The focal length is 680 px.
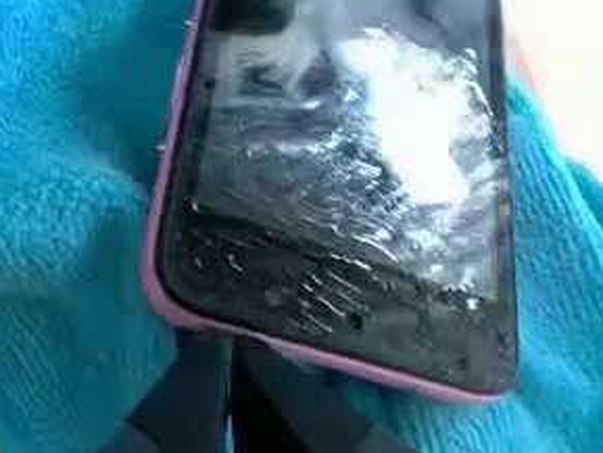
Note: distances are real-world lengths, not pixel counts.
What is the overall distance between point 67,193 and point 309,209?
42 mm

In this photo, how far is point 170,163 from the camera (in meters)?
0.113

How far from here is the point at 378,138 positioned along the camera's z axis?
133 mm

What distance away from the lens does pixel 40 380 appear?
10.8cm

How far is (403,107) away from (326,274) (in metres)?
0.041

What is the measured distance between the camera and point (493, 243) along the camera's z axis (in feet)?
0.448

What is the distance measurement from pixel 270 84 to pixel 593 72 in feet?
0.465

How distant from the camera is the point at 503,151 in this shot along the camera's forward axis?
0.147 meters

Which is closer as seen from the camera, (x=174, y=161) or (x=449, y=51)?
(x=174, y=161)

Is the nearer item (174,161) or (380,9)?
(174,161)

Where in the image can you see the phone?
(343, 130)

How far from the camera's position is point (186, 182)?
11.1cm

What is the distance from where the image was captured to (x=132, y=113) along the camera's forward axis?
0.125m

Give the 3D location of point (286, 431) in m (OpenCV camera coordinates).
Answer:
(-0.002, 0.022, 0.073)

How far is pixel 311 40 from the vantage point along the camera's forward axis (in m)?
0.134

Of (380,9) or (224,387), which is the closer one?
(224,387)

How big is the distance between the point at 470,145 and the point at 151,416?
0.093 meters

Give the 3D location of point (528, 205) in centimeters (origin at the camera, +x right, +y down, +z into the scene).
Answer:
(4.6, -0.4, 15.0)
